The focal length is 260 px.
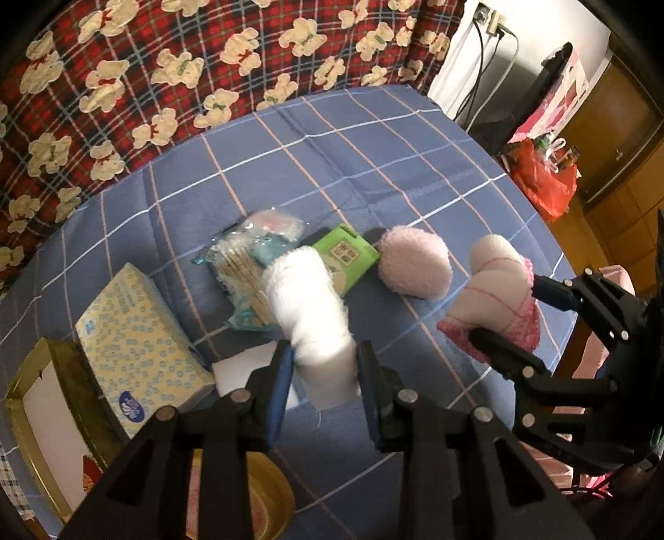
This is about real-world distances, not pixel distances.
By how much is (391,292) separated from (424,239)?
64 millimetres

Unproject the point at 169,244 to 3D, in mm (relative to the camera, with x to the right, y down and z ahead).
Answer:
(-174, -44, 243)

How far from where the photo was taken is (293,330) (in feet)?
0.39

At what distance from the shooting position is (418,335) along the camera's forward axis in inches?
9.36

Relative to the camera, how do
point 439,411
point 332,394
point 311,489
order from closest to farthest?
point 439,411
point 332,394
point 311,489

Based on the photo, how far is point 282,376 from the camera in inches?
3.67

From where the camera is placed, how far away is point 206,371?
183 mm

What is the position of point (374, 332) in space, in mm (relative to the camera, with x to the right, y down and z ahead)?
(47, 47, 234)

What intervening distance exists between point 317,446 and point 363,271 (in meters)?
0.16

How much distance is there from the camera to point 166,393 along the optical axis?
0.15 meters

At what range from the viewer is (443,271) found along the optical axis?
227 millimetres

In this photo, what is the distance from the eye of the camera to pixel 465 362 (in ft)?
0.76

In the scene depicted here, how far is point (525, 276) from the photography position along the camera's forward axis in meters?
0.13

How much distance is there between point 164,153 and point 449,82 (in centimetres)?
72.0

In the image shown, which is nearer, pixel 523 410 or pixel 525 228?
pixel 523 410

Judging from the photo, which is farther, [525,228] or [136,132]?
[525,228]

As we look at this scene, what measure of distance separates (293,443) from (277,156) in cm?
32.9
